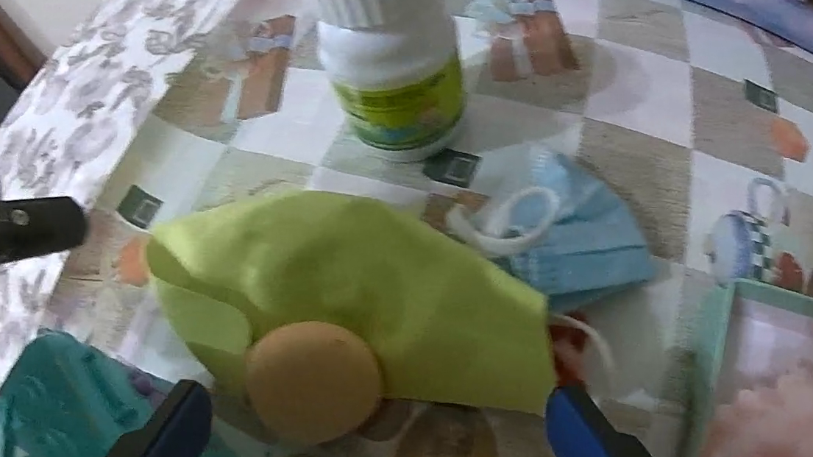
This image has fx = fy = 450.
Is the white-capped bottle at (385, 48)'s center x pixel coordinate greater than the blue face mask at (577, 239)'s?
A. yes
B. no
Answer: B. no
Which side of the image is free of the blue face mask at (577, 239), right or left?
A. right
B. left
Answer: B. left
